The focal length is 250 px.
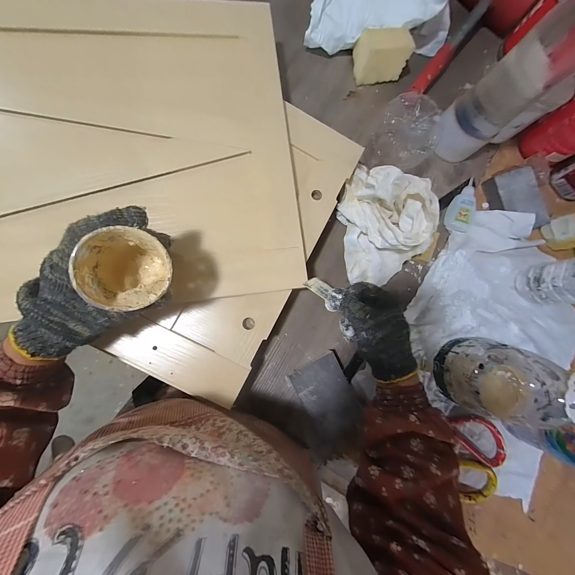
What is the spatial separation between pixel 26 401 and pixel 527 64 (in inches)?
23.86

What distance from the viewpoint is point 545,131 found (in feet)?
1.286

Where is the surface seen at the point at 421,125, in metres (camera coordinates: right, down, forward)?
(0.177, -0.213, 0.324)

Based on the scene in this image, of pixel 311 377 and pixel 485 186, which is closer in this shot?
pixel 311 377

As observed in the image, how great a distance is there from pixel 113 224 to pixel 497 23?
2.306 ft

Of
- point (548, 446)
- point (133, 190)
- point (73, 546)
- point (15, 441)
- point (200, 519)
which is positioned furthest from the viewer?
point (548, 446)

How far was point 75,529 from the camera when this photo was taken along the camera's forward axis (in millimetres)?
138

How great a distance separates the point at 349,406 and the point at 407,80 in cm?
53.6

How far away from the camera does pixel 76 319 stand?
0.206m

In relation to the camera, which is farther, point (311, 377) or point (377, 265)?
point (377, 265)

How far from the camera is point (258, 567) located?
0.151 metres

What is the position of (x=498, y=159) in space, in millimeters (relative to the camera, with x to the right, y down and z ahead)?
(377, -228, 439)

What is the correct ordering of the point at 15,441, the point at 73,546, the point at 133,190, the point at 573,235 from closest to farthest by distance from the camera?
1. the point at 73,546
2. the point at 15,441
3. the point at 133,190
4. the point at 573,235

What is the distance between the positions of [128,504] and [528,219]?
565 mm

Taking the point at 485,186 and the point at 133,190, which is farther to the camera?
the point at 485,186

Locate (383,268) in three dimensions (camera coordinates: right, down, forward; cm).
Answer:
(14.5, -2.8, 37.2)

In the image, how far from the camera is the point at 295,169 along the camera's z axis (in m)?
0.334

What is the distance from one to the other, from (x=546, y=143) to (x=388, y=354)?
0.446 metres

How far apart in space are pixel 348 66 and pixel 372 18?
2.51 inches

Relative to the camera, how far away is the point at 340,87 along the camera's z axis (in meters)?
0.402

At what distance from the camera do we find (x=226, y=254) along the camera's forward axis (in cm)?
28.9

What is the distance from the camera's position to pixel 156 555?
0.137 metres

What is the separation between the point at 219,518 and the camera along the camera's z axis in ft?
0.536
